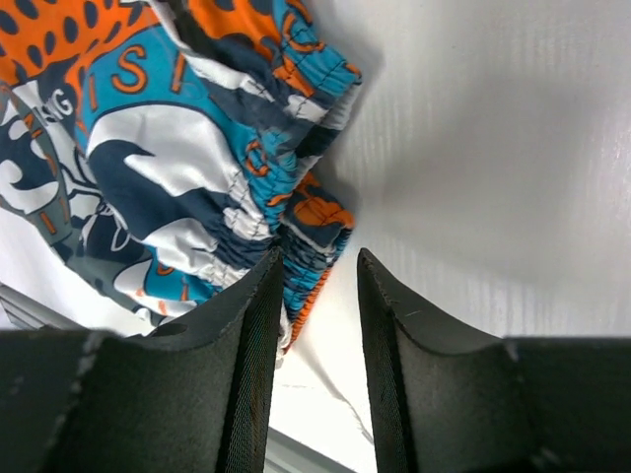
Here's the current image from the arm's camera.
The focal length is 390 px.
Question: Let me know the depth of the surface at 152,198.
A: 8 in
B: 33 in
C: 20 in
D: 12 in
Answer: A

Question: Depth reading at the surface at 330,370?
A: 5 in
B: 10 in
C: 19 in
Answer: B

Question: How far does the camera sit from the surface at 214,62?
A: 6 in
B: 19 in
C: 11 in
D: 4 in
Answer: A

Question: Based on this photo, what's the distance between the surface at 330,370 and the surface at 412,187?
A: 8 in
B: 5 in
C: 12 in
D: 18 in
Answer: B

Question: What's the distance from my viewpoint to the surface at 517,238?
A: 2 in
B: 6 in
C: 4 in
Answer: B

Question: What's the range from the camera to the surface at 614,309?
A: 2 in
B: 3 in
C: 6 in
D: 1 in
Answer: C

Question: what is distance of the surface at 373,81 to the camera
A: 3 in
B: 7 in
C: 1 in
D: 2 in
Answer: B

